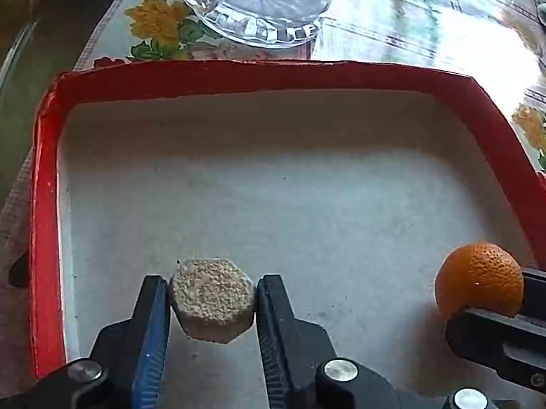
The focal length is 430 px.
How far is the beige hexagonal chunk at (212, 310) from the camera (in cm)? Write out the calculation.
Physical span ≈ 2.5 cm
Edges: (212, 258), (212, 342)
Apparent span = 342 − 258 = 84 px
Distance = focal length × physical span / apparent span = 430 × 2.5 / 84 = 12.8 cm
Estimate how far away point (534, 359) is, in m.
0.092
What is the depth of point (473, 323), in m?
0.118
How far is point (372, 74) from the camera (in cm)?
18.2
